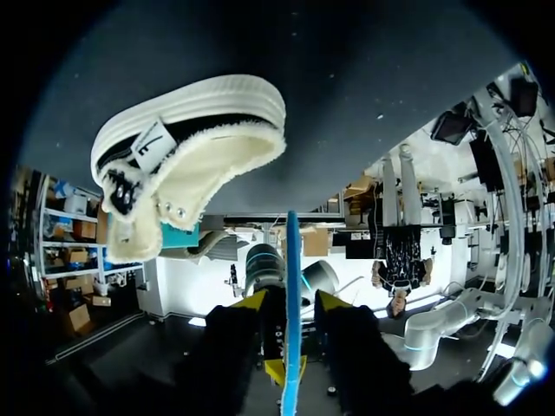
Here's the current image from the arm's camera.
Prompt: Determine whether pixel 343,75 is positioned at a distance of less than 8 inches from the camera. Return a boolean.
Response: True

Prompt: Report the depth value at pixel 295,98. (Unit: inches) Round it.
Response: Pixel 295,98 sits 5 inches from the camera.

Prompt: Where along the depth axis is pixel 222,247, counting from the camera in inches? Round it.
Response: The range from the camera to pixel 222,247 is 114 inches.

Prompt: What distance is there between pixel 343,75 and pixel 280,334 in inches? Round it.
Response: A string stretched from pixel 343,75 to pixel 280,334 would measure 11 inches.

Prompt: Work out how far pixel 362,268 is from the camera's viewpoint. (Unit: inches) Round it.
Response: In this image, the depth of pixel 362,268 is roughly 126 inches.

